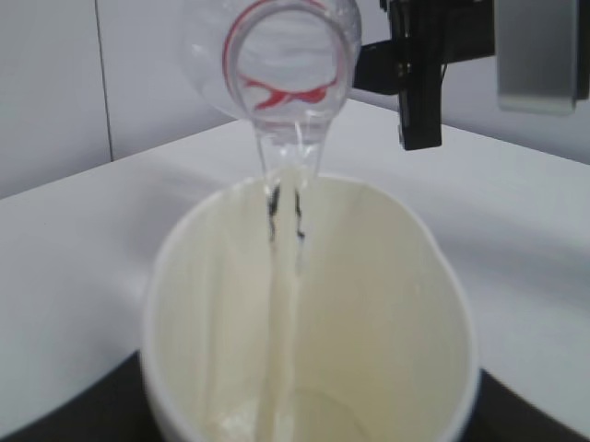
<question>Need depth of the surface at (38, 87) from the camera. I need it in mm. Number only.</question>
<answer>346</answer>
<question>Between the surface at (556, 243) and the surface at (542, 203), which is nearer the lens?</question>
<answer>surface at (556, 243)</answer>
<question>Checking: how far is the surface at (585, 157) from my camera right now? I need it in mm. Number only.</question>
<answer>566</answer>
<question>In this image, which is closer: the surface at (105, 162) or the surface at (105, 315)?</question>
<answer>surface at (105, 315)</answer>
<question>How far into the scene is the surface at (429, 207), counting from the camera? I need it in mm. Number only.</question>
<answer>404</answer>
